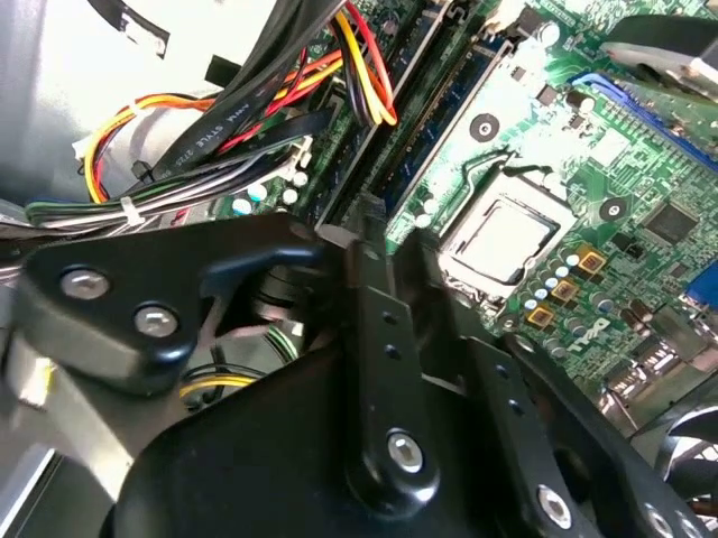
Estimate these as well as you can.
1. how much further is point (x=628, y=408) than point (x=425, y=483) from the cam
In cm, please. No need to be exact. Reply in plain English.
Along the depth axis, point (x=628, y=408) lies beyond point (x=425, y=483) by 19 centimetres.
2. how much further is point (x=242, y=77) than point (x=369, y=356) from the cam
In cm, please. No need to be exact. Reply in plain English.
Along the depth axis, point (x=242, y=77) lies beyond point (x=369, y=356) by 3 centimetres.
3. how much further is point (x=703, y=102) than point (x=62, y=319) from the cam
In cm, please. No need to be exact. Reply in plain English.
Along the depth axis, point (x=703, y=102) lies beyond point (x=62, y=319) by 5 centimetres.
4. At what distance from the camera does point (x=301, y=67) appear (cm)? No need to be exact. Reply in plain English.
In camera coordinates, point (x=301, y=67) has a depth of 12 centimetres.
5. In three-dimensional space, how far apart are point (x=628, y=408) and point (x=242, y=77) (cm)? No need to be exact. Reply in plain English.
Between point (x=628, y=408) and point (x=242, y=77), the distance is 27 centimetres.
